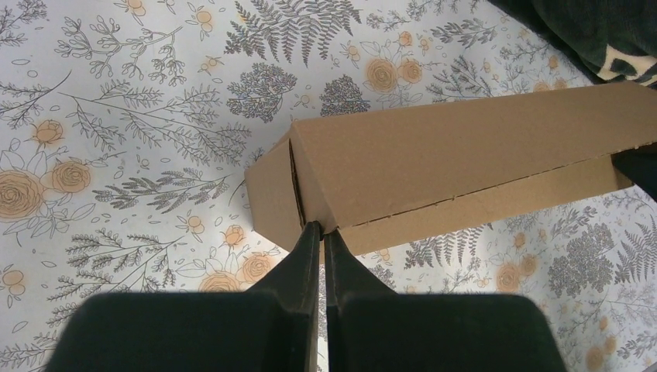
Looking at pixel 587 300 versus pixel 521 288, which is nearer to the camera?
pixel 521 288

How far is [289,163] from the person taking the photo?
0.173 meters

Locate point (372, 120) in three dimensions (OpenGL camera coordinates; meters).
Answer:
(0.022, 0.036, -0.176)

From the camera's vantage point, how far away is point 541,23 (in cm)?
46.4

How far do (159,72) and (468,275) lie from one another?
0.411 m

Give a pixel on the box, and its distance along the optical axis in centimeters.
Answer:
(465, 163), 17.0 centimeters

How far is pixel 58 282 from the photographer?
27.1 cm

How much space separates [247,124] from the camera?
0.327m

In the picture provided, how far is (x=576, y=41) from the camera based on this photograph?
0.439 m

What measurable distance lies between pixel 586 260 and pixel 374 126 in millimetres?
509

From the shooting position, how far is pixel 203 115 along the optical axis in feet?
1.027

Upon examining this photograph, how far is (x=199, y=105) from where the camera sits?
312 mm

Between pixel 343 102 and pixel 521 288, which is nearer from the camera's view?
pixel 343 102

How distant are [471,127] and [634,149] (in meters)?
0.142

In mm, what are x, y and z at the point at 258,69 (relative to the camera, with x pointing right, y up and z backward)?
(-72, 120, -332)

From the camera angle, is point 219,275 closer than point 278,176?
No

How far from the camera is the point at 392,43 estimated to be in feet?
1.269

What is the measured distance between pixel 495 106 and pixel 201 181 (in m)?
0.251
